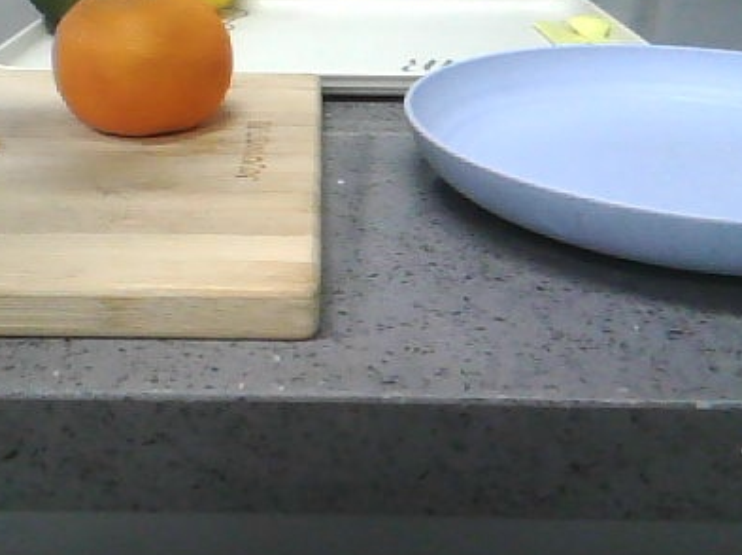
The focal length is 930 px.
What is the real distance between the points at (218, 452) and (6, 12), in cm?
70.6
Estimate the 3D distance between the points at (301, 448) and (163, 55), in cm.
17.6
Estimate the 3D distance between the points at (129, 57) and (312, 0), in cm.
39.0
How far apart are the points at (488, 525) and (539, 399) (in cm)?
6.2
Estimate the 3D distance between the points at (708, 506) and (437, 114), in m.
0.211
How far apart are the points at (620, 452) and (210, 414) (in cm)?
11.0
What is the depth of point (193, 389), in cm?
24.4
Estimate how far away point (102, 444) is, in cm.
25.0
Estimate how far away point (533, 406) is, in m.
0.243
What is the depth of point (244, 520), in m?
0.284
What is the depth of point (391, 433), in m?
0.248
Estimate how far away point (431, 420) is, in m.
0.245
